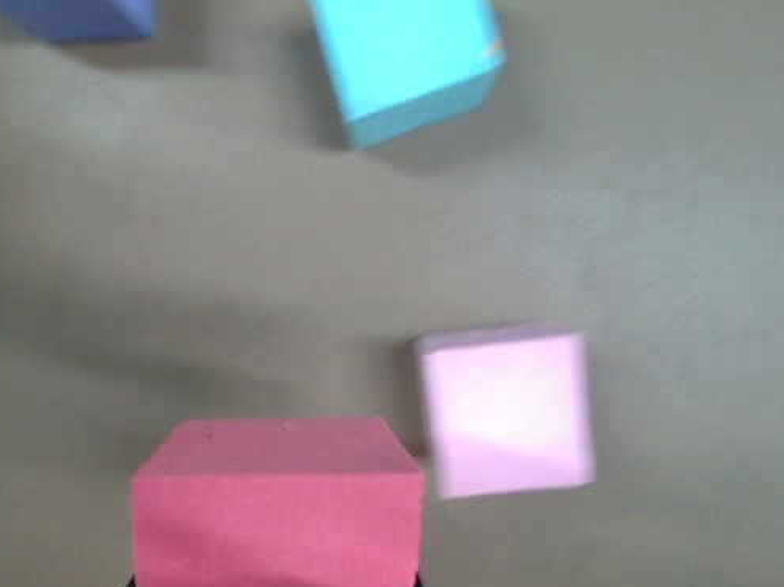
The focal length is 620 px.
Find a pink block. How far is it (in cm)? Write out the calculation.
Pixel: (275, 525)
Edge pixels: (135, 577), (414, 577)
Span in pixels = 414 - 135 = 279 px
Actual span ~ 5.5 cm
Depth = focal length * actual span / span in pixels = 620 * 5.5 / 279 = 12.2 cm
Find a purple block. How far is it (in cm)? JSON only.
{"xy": [59, 5], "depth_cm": 26.3}
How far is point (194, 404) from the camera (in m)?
0.323
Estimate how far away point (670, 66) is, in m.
0.284
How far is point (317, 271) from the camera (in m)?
0.309
